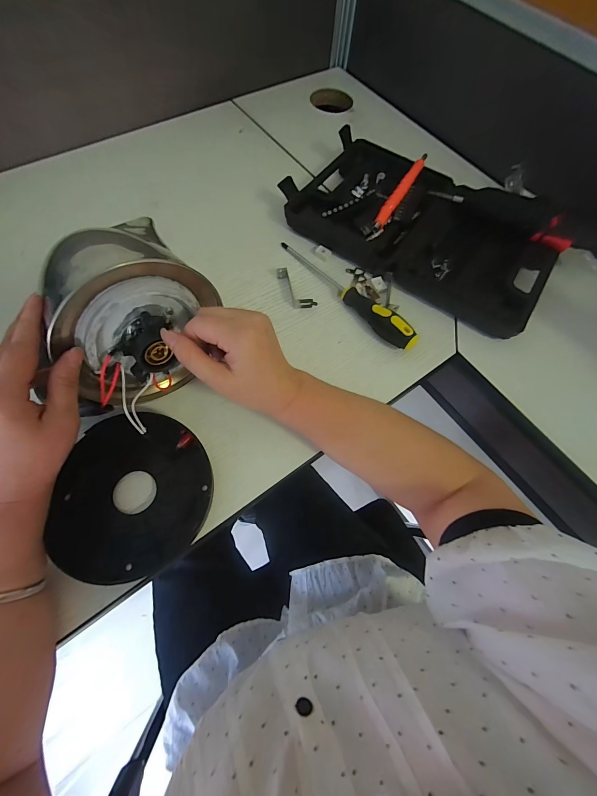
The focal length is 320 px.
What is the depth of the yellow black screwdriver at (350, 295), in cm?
39.3
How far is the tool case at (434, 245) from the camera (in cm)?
43.7
